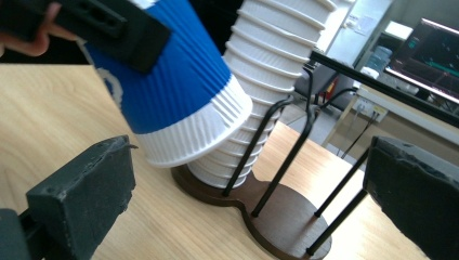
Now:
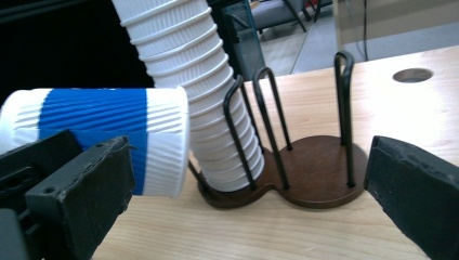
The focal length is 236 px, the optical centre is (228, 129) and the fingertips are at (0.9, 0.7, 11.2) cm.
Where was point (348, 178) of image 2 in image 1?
[311, 244]
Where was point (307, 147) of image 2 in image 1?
[286, 196]
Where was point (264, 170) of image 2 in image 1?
[241, 186]
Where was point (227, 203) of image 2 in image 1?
[194, 189]
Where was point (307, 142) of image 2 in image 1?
[288, 192]
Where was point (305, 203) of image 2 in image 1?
[263, 239]
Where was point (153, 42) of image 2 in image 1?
[269, 9]
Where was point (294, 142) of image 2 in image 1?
[281, 184]
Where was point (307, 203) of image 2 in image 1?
[266, 240]
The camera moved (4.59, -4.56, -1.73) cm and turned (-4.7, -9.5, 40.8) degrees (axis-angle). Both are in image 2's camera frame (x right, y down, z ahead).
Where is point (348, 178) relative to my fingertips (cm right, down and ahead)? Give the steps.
Same point in image 1: (311, 244)
Lens distortion: small
Without the rotation = (311, 244) rotated by (4.7, 9.5, -40.8) degrees = (407, 132)
Disparity in x = 407 − 348 = 59 px
Pixels from centre = 407 − 228 = 179 px
Depth = (focal length × move right − pixels from centre × move ahead) ÷ disparity = (236 × 4.59 − 179 × (-1.73)) ÷ 59 = (1083.24 − (-309.67)) ÷ 59 = 1392.91 ÷ 59 = 23.6 cm
Right of the camera = (x − centre x) × depth ÷ focal length = (348 − 228) × 23.6 ÷ 236 = 12.0 cm
Down from the camera = (y − centre y) × depth ÷ focal length = (178 − 129) × 23.6 ÷ 236 = 4.9 cm
From the fingertips = (right, down, depth) − fingertips = (12.0, 4.9, 23.6) − (0.9, 0.7, 11.2) = (11.1, 4.2, 12.4) cm
Between the fingers? no
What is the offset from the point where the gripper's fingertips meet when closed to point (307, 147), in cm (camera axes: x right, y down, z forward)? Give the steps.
Same point in image 1: (286, 196)
Lens distortion: small
Without the rotation = (286, 196) rotated by (4.7, 9.5, -40.8) degrees = (351, 110)
Disparity in x = 351 − 307 = 44 px
Pixels from centre = 351 − 228 = 123 px
Depth = (focal length × move right − pixels from centre × move ahead) ÷ disparity = (236 × 4.59 − 123 × (-1.73)) ÷ 44 = (1083.24 − (-212.79)) ÷ 44 = 1296.03 ÷ 44 = 29.5 cm
Right of the camera = (x − centre x) × depth ÷ focal length = (307 − 228) × 29.5 ÷ 236 = 9.9 cm
Down from the camera = (y − centre y) × depth ÷ focal length = (147 − 129) × 29.5 ÷ 236 = 2.2 cm
From the fingertips = (right, down, depth) − fingertips = (9.9, 2.2, 29.5) − (0.9, 0.7, 11.2) = (9.0, 1.5, 18.3) cm
Between the fingers? no
